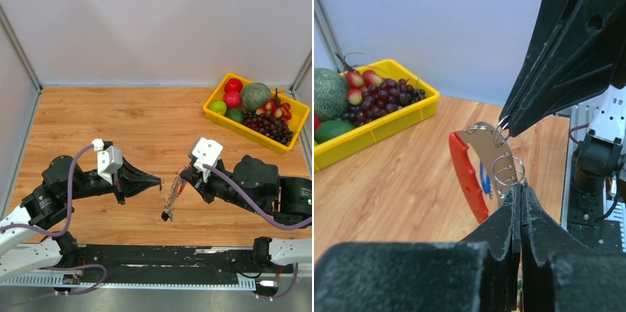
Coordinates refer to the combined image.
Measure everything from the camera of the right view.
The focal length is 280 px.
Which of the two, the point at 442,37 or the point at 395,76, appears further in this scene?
the point at 395,76

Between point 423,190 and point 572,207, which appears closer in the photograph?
point 572,207

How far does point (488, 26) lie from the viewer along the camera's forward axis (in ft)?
2.356

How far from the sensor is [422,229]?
0.533 metres

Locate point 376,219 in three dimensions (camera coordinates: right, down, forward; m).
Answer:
(-0.168, 0.117, 0.556)

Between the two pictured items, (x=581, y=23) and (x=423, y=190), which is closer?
(x=581, y=23)

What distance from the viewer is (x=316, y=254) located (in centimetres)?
51.6

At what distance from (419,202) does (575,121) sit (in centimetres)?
45.4

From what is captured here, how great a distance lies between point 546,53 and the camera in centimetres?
15.4

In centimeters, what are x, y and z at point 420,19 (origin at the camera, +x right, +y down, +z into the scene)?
(-12.6, -35.8, 77.0)

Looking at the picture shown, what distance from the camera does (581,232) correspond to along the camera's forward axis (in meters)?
0.498

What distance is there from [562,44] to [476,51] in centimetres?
67.2

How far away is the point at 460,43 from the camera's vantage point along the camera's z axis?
2.550ft

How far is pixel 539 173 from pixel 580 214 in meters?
0.134

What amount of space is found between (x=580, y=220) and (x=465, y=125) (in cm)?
37.4

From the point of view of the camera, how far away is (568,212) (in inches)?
20.86

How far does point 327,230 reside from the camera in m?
0.547
